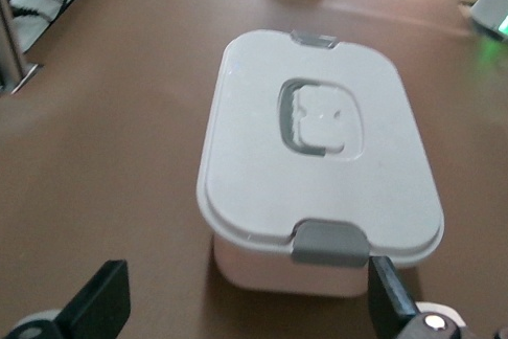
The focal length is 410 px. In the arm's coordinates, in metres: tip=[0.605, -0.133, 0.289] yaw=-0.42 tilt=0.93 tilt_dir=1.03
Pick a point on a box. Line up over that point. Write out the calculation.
Box: pixel (252, 171)
Spot straight below the gripper: below the image
Gap right in the image: about 0.009 m
Gap up in the image: about 0.165 m
Image right, in the arm's axes = (cos(yaw), sin(yaw)) = (cos(-0.42), sin(-0.42)) = (0.913, -0.408)
Image up, in the arm's axes = (-sin(yaw), cos(yaw)) = (0.408, 0.913)
Move = gap right * image right + gap up * image up = 0.009 * (0.913, -0.408) + 0.165 * (0.408, 0.913) = (0.076, 0.147) m
Goal = tip + move = (0.605, -0.133) + (0.076, 0.147) = (0.681, 0.014) m
Length of the move = sqrt(0.076^2 + 0.147^2) = 0.165 m
Lined up before moving (within 0.02 m)? 0.165 >= 0.02, so no
